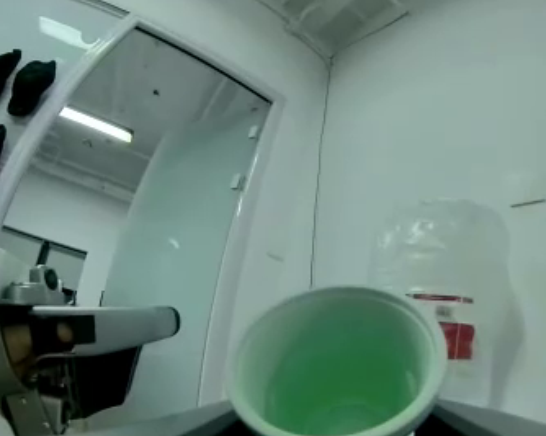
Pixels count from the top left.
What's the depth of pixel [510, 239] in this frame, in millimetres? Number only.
419
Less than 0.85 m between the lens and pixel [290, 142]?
no
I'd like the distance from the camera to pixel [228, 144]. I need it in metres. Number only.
1.56
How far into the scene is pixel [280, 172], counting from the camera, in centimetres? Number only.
140
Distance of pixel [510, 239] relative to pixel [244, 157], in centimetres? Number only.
129
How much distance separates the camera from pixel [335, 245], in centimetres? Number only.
96
